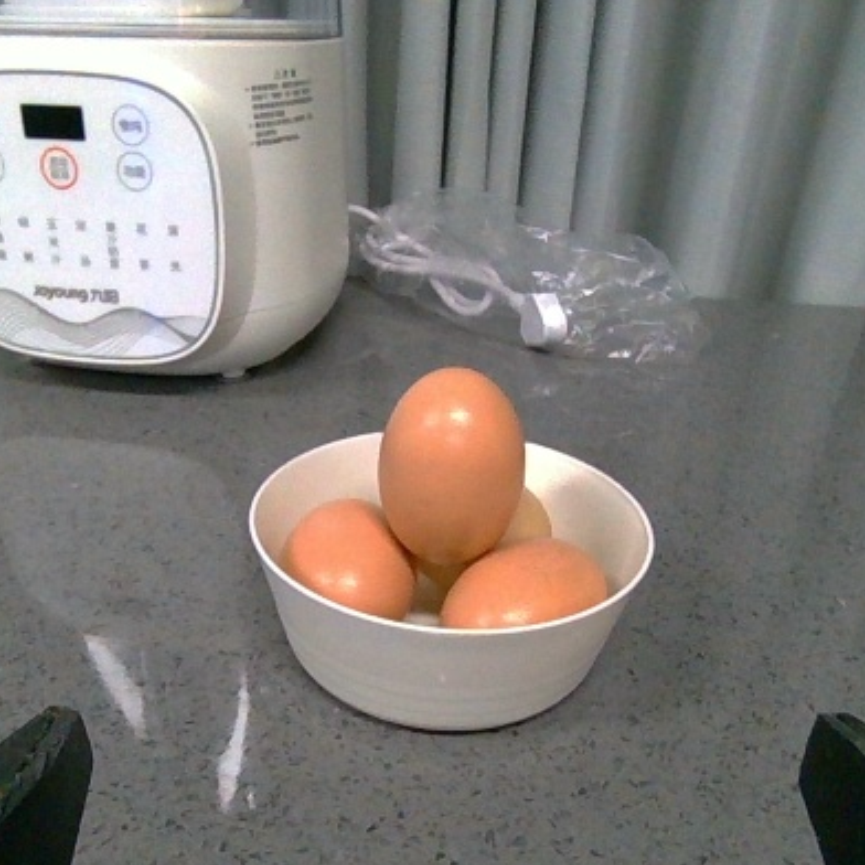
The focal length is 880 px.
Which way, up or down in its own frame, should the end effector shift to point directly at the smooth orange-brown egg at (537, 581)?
Go down.
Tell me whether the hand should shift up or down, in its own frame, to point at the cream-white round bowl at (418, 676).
Go down.
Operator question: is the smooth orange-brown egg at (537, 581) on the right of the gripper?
yes
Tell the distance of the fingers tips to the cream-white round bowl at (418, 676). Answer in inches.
It's 5.3 in.
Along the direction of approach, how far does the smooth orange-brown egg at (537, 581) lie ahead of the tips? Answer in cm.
That'd be 12.9 cm.
